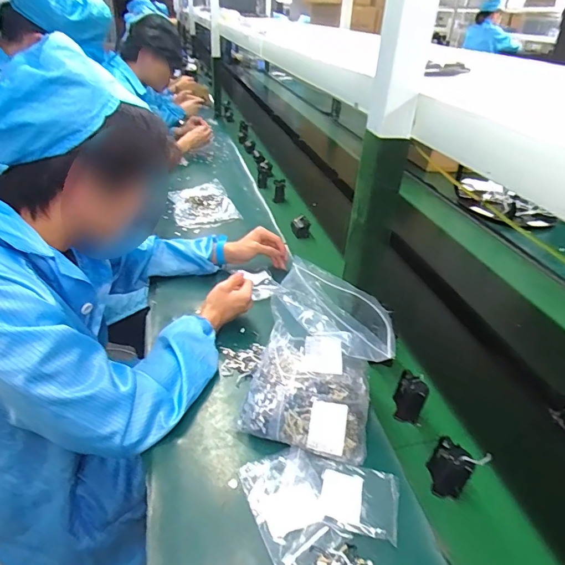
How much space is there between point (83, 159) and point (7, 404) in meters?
0.342

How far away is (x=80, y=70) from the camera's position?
539 millimetres

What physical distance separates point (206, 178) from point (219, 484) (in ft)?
3.697

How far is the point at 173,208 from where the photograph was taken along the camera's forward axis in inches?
49.88

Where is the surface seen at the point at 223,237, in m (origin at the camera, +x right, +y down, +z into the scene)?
(-0.139, -0.105, 0.991)

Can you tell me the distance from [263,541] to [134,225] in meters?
0.512

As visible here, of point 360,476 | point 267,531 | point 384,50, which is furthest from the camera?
point 360,476

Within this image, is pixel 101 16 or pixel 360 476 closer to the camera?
pixel 360 476

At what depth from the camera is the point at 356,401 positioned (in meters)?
0.603

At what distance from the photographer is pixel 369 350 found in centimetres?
57.3

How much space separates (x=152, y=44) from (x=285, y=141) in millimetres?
606

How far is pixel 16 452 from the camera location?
648 mm

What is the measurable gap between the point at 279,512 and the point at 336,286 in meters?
0.305

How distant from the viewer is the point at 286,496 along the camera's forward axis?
54.5cm

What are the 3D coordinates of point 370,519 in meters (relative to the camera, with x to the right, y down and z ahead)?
(0.109, 0.292, 0.519)

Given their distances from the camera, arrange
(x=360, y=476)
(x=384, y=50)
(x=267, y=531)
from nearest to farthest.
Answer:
(x=384, y=50) → (x=267, y=531) → (x=360, y=476)

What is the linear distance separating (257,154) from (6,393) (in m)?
1.324

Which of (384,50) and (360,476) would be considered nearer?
(384,50)

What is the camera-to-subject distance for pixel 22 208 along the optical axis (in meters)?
0.563

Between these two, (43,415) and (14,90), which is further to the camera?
(43,415)

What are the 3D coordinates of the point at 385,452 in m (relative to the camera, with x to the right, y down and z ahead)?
(0.150, 0.249, 0.616)

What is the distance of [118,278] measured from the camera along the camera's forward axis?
3.044ft

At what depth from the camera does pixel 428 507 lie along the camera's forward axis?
55.6cm
